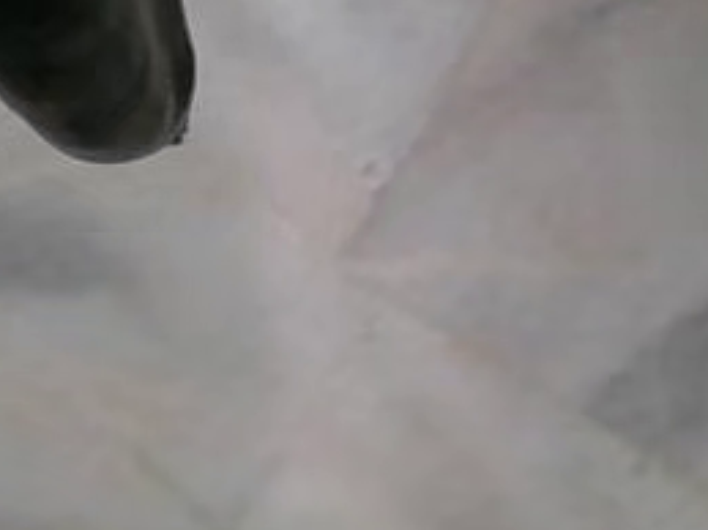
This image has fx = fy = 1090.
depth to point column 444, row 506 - 68.9 cm
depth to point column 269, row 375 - 69.1 cm
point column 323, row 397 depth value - 68.8 cm
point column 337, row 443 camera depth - 69.2 cm
